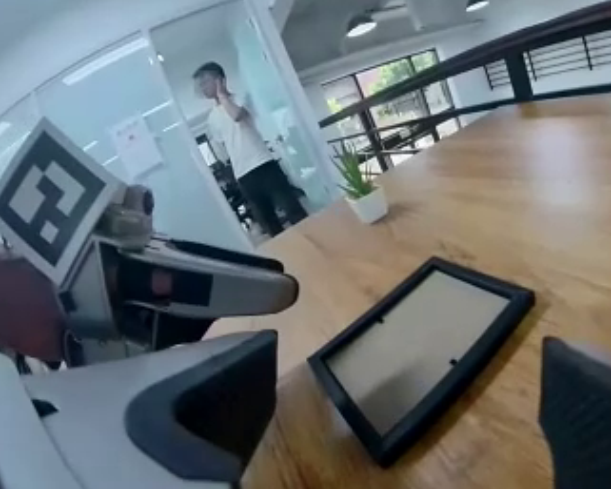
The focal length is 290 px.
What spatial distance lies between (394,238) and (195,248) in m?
0.239

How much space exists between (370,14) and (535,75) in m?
3.632

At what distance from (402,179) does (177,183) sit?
2286 mm

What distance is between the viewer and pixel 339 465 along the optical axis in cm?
16.2

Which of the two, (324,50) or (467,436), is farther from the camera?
(324,50)

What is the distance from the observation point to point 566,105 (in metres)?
0.426

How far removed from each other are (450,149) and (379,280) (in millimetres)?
432

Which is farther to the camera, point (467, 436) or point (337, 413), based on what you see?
point (337, 413)

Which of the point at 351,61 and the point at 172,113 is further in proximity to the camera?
the point at 351,61

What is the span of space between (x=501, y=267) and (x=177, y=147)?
8.519ft

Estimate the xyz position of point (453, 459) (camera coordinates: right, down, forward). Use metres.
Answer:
(0.069, 0.120, 0.125)

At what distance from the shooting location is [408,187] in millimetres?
488

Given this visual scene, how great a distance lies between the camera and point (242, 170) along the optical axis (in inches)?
98.62

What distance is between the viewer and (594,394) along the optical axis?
0.130 feet

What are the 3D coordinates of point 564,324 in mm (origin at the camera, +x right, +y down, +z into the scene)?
(162, 61, 137)

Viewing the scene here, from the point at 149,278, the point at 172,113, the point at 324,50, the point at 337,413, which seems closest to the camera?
the point at 149,278

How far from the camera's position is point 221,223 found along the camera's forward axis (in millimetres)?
2584

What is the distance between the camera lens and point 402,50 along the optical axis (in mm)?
4528

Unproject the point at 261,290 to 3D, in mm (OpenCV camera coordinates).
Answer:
(-29, 30, 197)

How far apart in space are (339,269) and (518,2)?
6.615m

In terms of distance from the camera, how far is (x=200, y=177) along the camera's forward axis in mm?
2450

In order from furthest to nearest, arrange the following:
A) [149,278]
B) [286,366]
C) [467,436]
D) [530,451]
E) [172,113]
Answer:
1. [172,113]
2. [286,366]
3. [149,278]
4. [467,436]
5. [530,451]

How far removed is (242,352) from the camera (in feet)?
0.259
